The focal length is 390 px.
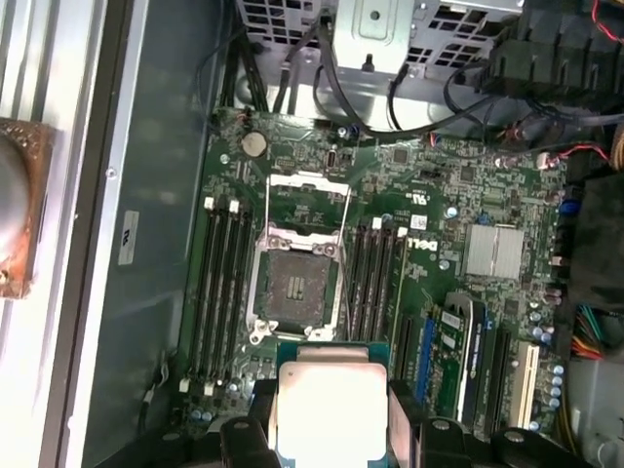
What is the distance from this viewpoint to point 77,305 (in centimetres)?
17.3

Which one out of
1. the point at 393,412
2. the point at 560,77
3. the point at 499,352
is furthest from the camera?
the point at 499,352

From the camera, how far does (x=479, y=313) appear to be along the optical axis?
0.256 meters

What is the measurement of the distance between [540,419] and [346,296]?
0.631ft

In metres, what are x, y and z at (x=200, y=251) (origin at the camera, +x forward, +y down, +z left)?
(0.322, 0.011, 0.091)

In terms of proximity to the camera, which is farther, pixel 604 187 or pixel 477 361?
pixel 604 187

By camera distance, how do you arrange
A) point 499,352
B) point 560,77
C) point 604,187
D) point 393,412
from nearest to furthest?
point 393,412
point 560,77
point 604,187
point 499,352

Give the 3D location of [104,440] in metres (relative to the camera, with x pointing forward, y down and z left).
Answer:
(0.211, 0.111, 0.113)

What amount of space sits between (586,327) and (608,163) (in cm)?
12.4

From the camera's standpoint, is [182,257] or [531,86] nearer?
[531,86]

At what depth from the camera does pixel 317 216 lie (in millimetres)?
324

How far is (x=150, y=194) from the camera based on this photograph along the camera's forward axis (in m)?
0.235

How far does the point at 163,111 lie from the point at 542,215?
30.6 centimetres

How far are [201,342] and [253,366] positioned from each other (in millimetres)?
48

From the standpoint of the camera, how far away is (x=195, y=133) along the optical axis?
29.9cm

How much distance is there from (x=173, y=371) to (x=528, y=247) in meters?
0.315

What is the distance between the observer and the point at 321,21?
267 millimetres

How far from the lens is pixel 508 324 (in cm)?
32.3

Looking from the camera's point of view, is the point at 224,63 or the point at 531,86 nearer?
the point at 531,86

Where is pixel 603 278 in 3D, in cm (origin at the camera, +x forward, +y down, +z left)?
(26.6, 2.8, -20.4)

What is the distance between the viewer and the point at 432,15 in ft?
0.866

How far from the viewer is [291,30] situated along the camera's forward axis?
31.1 centimetres

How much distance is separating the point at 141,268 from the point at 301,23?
217 mm
